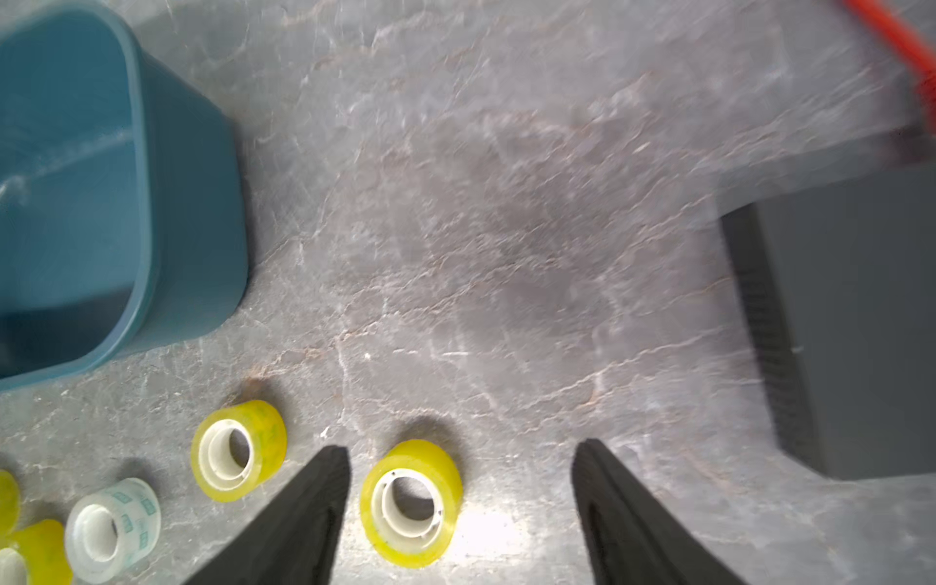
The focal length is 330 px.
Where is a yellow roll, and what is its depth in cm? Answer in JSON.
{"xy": [225, 480], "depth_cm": 17.9}
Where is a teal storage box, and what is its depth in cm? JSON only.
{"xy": [125, 242], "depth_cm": 22.2}
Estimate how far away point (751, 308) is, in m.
0.14
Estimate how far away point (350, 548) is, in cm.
18.0
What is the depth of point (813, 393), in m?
0.12
